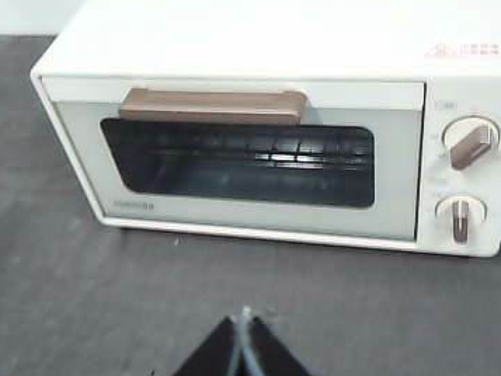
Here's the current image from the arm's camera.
70 cm forward along the gripper axis — would that still leave it short of the oven at (289,101)? No
How much lateral travel brings the tool tip in line with the oven at (289,101)? No need to be exact. Reply in plain English. Centering the tool tip on the oven at (289,101) calls for a sideways translation of 3 cm right.
